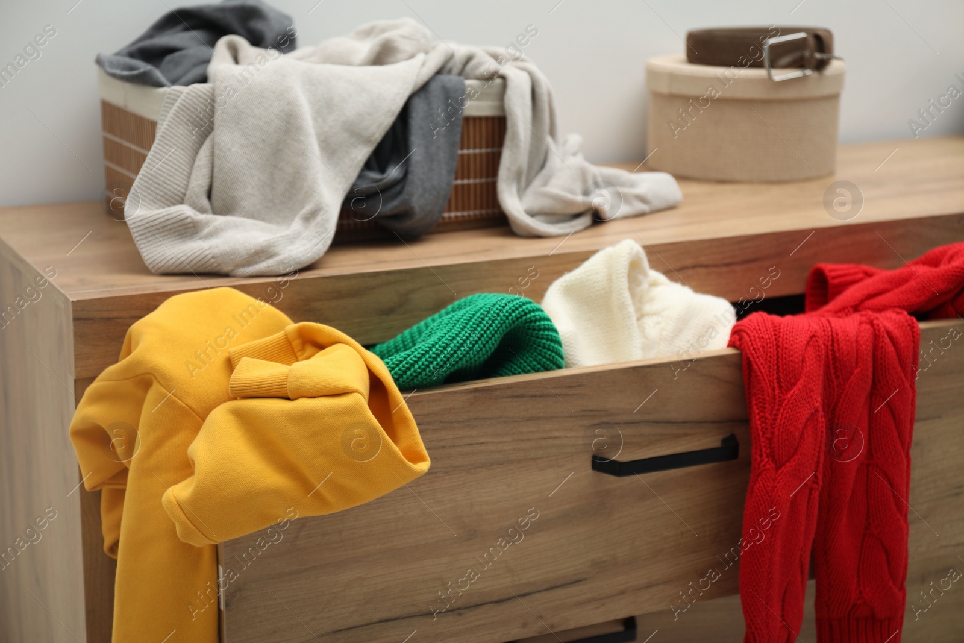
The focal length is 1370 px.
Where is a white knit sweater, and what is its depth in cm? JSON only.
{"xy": [325, 139], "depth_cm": 113.5}
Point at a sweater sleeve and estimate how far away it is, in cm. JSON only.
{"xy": [296, 438], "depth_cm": 90.5}
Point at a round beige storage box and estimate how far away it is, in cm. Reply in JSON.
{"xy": [742, 120], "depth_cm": 139.3}
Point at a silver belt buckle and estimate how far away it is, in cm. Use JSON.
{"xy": [795, 72], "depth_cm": 137.1}
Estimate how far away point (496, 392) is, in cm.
98.6
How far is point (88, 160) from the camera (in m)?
1.328
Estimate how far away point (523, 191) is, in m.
1.233
